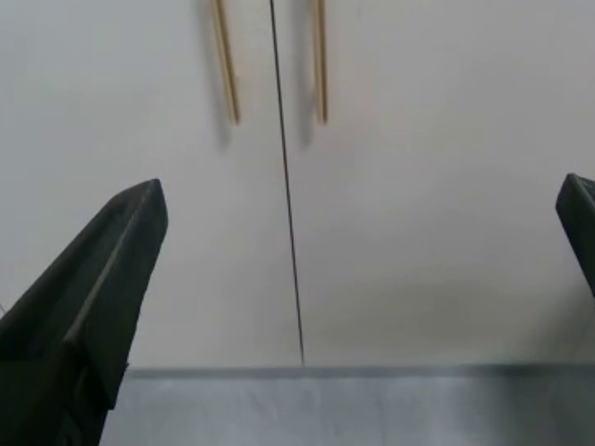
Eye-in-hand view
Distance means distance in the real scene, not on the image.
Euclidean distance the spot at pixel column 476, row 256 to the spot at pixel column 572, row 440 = 382 millimeters.
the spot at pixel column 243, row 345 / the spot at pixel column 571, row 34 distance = 577 millimeters.
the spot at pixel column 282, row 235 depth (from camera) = 609 millimeters.
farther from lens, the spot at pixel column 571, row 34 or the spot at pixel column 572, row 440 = The spot at pixel column 572, row 440.
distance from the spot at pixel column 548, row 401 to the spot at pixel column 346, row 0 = 695 millimeters.
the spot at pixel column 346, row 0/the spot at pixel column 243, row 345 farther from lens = The spot at pixel column 243, row 345.
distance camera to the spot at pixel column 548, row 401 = 807 millimeters.
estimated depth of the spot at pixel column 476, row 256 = 620 millimeters.
